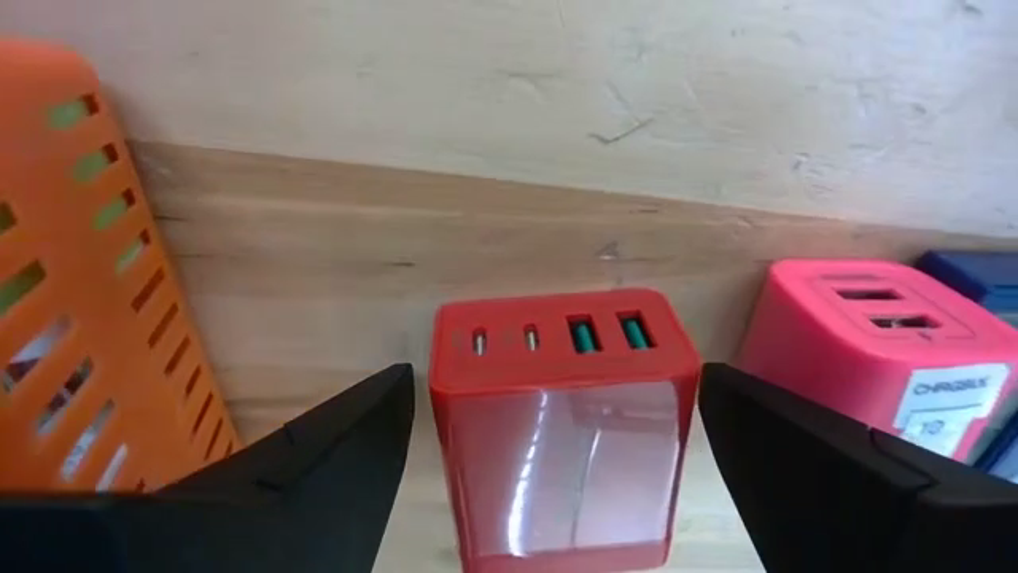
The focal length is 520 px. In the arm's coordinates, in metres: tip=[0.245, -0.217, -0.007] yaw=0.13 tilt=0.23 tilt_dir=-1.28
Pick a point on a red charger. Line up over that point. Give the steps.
Red charger: pixel (565, 430)
Where the gripper would land: (561, 381)
Error right in the image ≈ -0.002 m
Error up in the image ≈ 0.012 m (measured parallel to the ground, though from here the point appears below the landing spot)
Image right, in the arm's axes = (cos(yaw), sin(yaw)) = (cos(0.13), sin(0.13)) = (0.992, 0.130)
Image up, in the arm's axes = (-sin(yaw), cos(yaw)) = (-0.130, 0.992)
Move = error right × image right + error up × image up = -0.002 × (0.992, 0.130) + 0.012 × (-0.130, 0.992) = (-0.004, 0.012) m
Goal = tip + move = (0.245, -0.217) + (-0.004, 0.012) = (0.241, -0.205) m
Distance to move = √((-0.004)² + 0.012²) = 0.013 m
Lined up already (within 0.02 m)? 0.013 < 0.02, so yes
